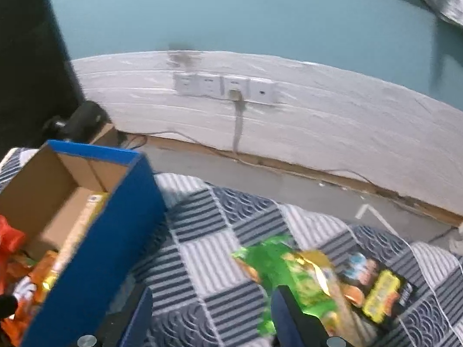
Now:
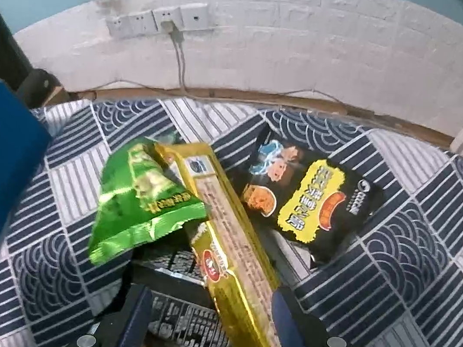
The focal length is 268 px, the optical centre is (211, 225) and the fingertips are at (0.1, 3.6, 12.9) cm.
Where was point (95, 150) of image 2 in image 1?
[221, 235]
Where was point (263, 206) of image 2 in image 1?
[356, 300]
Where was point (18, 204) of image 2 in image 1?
[145, 270]
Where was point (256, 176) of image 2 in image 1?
[350, 279]
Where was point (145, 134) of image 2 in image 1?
[267, 231]
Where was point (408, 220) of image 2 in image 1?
[428, 305]
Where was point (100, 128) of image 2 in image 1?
[223, 215]
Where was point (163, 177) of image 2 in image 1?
[314, 284]
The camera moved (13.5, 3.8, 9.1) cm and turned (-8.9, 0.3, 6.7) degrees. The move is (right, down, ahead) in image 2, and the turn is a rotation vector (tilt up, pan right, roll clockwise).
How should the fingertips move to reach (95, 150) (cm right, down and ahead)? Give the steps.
Same point in image 1: (221, 235)
Lens distortion: too large to triangulate
Depth ≈ 26.1 cm
Right of the camera ≈ -12.5 cm
Down from the camera ≈ -8.0 cm
From the fingertips = (right, down, depth) - fingertips = (-12.5, -8.0, 26.1) - (0.1, 3.6, 12.9) = (-12.6, -11.6, 13.2) cm
Between the fingers? no
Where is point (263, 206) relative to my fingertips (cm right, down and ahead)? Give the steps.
Same point in image 1: (356, 300)
Lens distortion: too large to triangulate
Depth ≈ 18.3 cm
Right of the camera = (x - centre x) × depth / focal length = (263 - 211) × 18.3 / 268 = 3.6 cm
Down from the camera = (y - centre y) × depth / focal length = (206 - 225) × 18.3 / 268 = -1.3 cm
From the fingertips = (right, down, depth) - fingertips = (3.6, -1.3, 18.3) - (0.1, 3.6, 12.9) = (3.5, -4.9, 5.4) cm
Between the fingers? no
